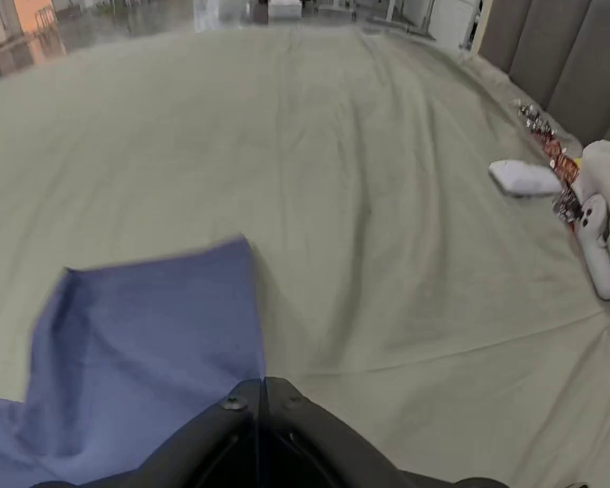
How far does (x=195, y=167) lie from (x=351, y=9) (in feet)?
12.08

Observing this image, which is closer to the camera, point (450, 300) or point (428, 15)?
point (450, 300)

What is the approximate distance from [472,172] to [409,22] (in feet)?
11.77

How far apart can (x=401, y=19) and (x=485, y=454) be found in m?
3.96

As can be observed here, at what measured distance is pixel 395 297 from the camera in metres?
0.21

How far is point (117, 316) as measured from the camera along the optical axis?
0.18 metres

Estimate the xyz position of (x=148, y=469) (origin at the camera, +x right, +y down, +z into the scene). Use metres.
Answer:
(-0.034, 0.051, 0.049)

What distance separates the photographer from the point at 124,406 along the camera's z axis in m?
0.14

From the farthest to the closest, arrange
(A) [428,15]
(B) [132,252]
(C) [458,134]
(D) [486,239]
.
(A) [428,15] > (C) [458,134] > (D) [486,239] > (B) [132,252]

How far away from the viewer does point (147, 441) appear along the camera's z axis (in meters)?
0.13

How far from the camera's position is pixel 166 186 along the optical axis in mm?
258

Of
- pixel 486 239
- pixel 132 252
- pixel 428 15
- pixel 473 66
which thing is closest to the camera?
pixel 132 252

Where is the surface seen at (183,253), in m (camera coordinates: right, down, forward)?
(-0.093, 0.007, 0.218)

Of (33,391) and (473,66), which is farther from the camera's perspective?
(473,66)

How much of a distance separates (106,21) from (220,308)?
4921 mm

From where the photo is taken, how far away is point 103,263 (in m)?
0.20

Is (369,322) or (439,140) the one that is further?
(439,140)

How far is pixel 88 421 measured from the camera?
13.2 centimetres

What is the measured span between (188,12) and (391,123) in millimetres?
3810

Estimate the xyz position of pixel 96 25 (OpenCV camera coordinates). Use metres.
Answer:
(-2.769, -3.090, 2.753)

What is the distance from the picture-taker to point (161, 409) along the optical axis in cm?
14.5

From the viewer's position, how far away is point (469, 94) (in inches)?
17.74

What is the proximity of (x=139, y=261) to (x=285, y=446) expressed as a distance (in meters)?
0.19
